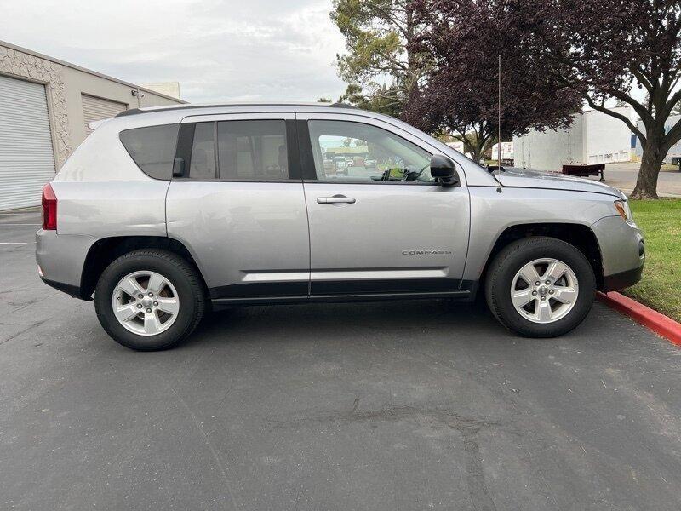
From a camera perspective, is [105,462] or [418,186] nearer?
[105,462]

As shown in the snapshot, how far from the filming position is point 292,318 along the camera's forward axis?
208 inches

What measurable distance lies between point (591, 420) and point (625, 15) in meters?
11.9

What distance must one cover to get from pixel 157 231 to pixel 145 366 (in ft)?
3.41

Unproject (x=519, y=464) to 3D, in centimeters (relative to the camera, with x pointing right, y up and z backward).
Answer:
(89, -104, -271)

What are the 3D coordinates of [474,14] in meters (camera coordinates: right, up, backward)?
(3.24, 5.81, -13.20)

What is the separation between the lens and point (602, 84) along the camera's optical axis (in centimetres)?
1257

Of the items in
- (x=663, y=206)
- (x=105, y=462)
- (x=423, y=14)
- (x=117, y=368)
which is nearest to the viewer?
(x=105, y=462)

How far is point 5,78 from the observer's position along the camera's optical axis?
1878cm

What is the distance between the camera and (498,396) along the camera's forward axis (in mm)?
3455

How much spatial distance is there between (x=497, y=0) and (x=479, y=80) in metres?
2.05

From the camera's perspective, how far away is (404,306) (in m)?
5.59

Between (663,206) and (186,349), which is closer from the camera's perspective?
(186,349)

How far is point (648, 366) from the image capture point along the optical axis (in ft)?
12.6

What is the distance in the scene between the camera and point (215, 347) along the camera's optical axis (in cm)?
454

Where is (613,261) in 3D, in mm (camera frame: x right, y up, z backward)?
(2208, -45, -4422)

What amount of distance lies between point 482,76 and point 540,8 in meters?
2.20

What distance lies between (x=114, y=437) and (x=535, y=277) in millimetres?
3257

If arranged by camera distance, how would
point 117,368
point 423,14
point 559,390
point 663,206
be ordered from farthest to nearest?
point 423,14, point 663,206, point 117,368, point 559,390

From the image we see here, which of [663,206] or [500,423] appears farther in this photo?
[663,206]

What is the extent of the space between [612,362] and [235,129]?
337 centimetres

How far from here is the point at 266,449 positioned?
2.92m

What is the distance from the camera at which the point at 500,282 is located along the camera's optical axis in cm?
437
